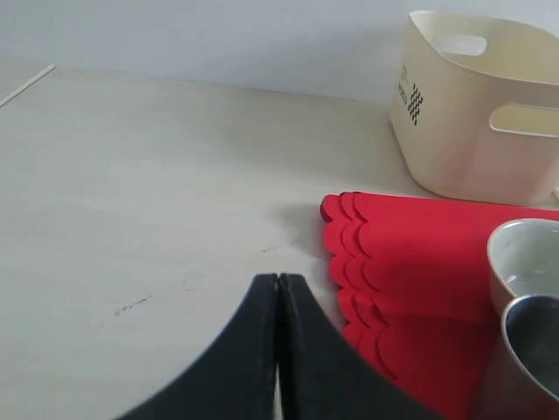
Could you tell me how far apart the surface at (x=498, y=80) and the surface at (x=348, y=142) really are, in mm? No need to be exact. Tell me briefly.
I'd say 206 millimetres.
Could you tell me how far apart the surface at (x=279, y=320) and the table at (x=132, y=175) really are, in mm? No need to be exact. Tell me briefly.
I'd say 392 millimetres.
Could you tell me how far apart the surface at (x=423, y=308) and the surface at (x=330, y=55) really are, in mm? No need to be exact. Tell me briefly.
I'd say 421 millimetres.
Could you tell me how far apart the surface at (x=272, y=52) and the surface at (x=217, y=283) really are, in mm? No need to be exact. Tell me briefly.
I'd say 406 millimetres.
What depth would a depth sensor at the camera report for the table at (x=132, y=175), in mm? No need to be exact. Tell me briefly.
454 millimetres or so.
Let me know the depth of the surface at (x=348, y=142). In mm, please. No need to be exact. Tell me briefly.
556 millimetres or so.
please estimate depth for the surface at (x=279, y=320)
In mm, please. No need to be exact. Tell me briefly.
Roughly 96 millimetres.
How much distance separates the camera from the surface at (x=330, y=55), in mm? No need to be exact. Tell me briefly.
It's about 634 millimetres away.
